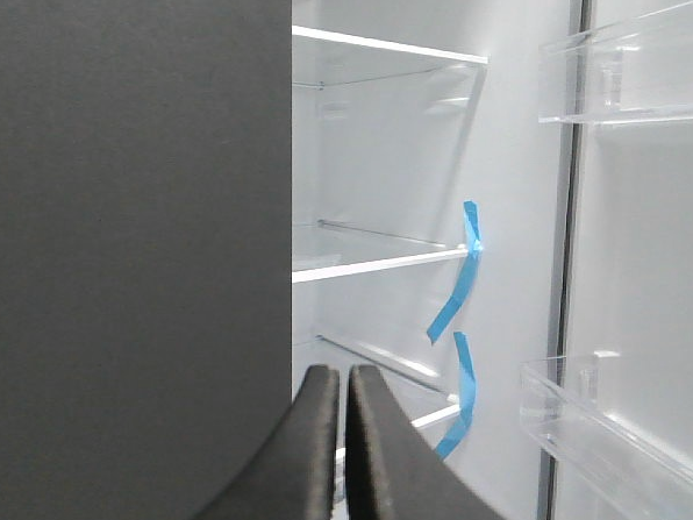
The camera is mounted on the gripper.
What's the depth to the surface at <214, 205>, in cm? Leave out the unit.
33.3
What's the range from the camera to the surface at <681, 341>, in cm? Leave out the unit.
42.4
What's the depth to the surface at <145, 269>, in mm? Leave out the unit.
318
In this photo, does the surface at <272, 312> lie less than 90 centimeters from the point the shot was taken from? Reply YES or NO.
YES
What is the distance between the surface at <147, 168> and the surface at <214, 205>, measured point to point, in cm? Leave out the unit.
4.3
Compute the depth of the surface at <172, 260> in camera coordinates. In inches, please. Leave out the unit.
12.8
